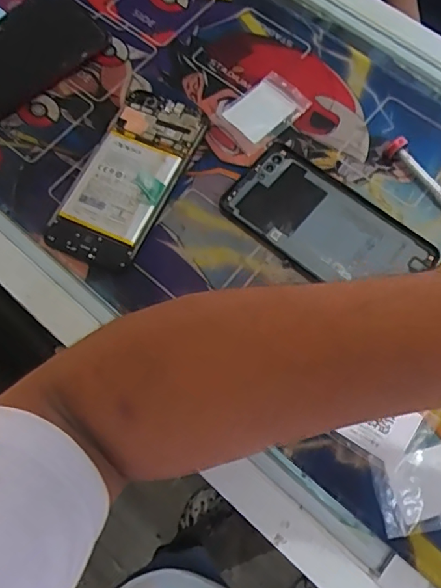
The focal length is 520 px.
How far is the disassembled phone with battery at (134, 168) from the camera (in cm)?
40.0
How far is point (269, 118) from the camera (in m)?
0.42
